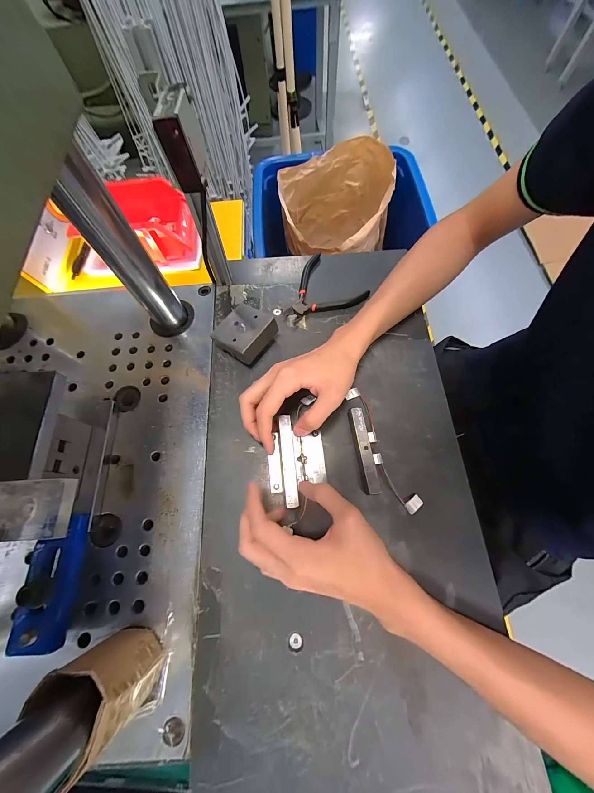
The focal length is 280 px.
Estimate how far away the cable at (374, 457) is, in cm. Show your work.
Opposite edges: (345, 397), (412, 514)
True size parallel to the image plane ≈ 15.9 cm
Size in pixels = √((412 - 345)² + (514 - 397)²) = 135 px
Depth = focal length × true size / size in pixels = 280 × 15.9 / 135 = 33.0 cm
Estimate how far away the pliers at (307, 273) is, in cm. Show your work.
Opposite edges: (319, 263), (283, 313)
True size parallel to the image plane ≈ 8.9 cm
Size in pixels = √((319 - 283)² + (313 - 263)²) = 62 px
Depth = focal length × true size / size in pixels = 280 × 8.9 / 62 = 40.2 cm
